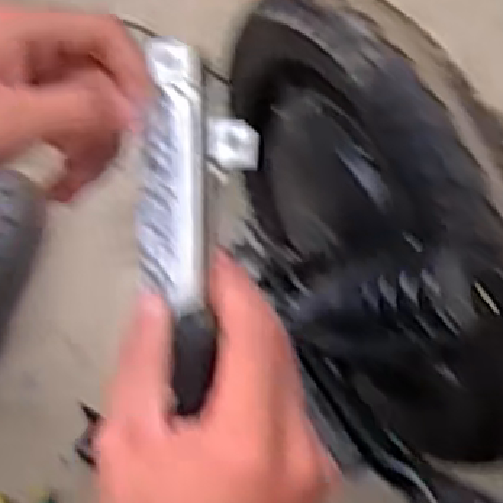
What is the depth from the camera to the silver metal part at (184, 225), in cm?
36.6
